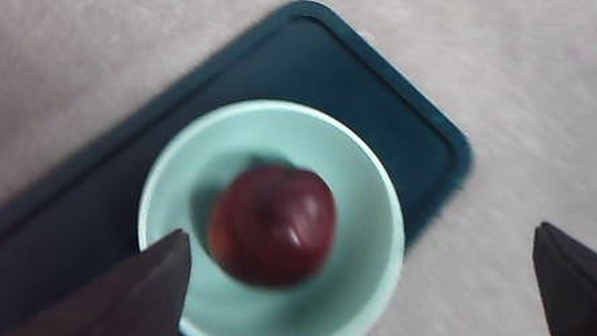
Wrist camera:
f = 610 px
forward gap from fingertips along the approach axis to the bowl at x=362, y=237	0.17 metres.
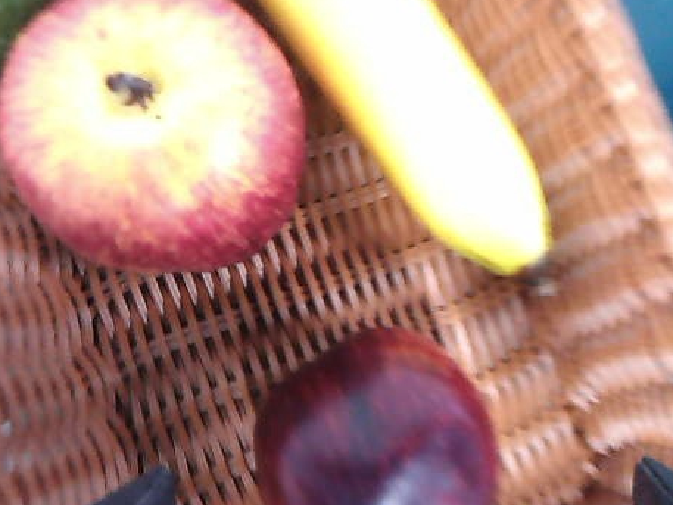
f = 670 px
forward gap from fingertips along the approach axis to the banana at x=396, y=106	0.08 metres.
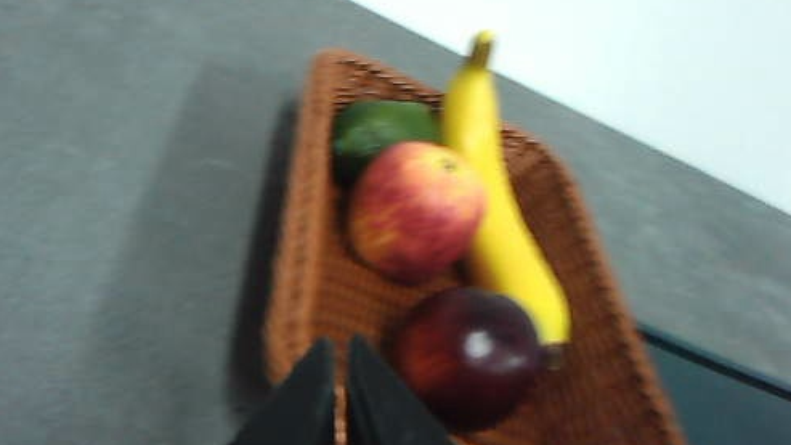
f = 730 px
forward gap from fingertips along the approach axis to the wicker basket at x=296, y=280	0.15 metres.
